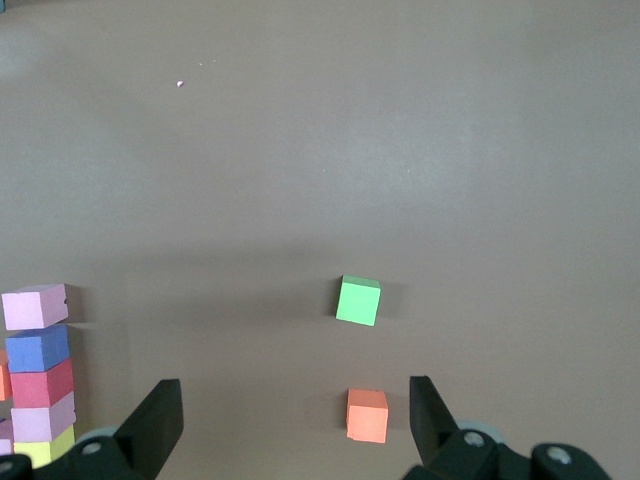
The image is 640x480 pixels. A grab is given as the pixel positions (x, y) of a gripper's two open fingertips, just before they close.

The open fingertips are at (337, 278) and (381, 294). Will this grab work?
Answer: Yes

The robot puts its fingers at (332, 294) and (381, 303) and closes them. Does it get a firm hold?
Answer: Yes

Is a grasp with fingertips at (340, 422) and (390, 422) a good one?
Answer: Yes

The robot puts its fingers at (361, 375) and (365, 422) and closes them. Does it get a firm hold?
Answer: No

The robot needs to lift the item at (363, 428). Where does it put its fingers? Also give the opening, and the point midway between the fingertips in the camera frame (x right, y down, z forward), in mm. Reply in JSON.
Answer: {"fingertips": [[341, 411], [389, 415]], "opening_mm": 82, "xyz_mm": [72, 290, 650]}

